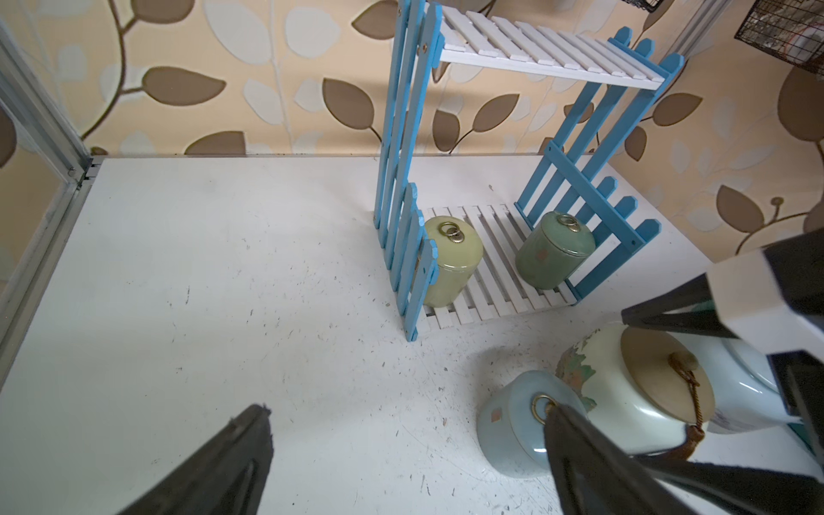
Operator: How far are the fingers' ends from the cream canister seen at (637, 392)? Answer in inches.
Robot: 12
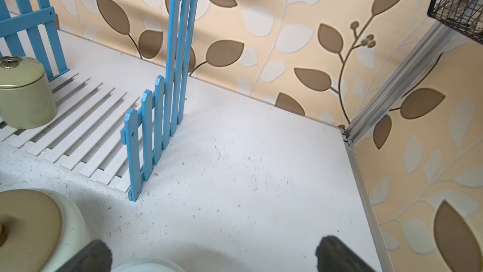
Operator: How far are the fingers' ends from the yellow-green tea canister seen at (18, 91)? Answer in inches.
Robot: 15
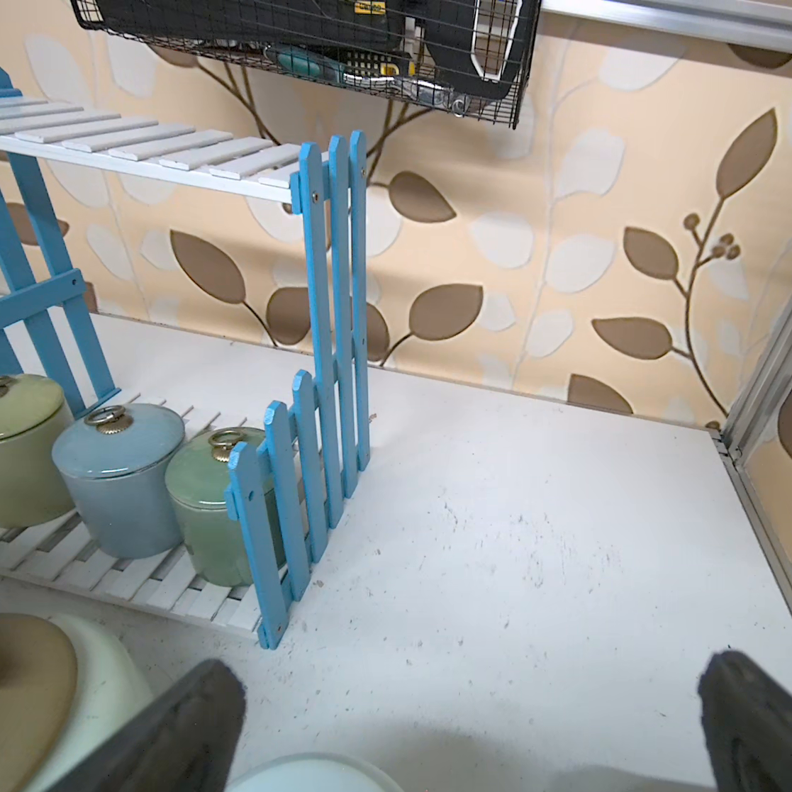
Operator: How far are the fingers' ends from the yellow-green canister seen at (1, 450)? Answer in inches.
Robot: 16
